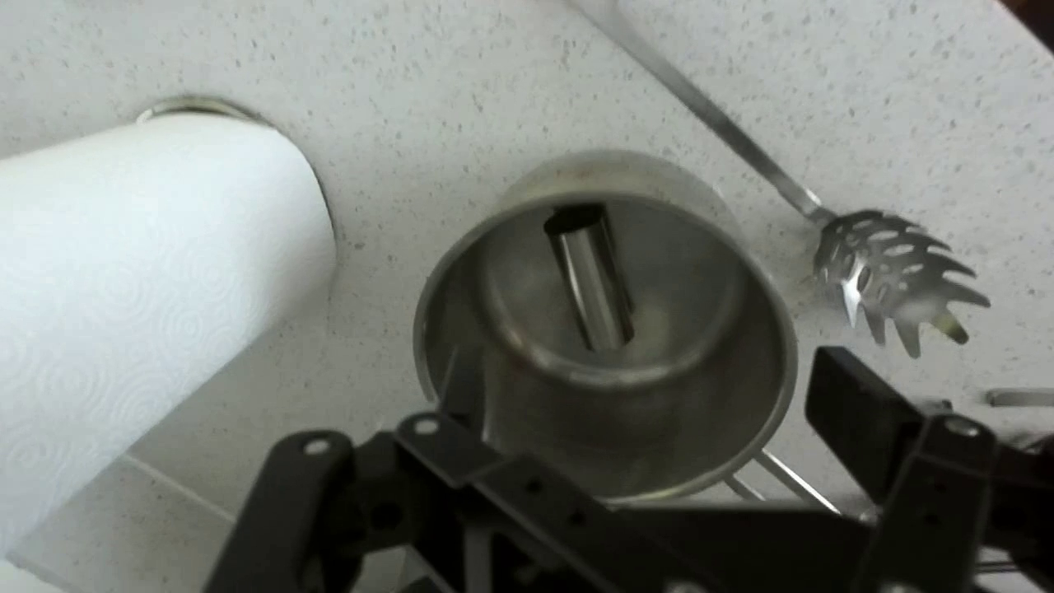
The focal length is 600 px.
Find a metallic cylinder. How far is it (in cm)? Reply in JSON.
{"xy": [592, 285], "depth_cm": 33.4}
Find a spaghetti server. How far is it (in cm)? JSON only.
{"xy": [888, 271], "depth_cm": 31.5}
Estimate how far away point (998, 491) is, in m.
0.111
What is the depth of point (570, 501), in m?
0.088
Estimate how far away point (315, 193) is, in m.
0.359
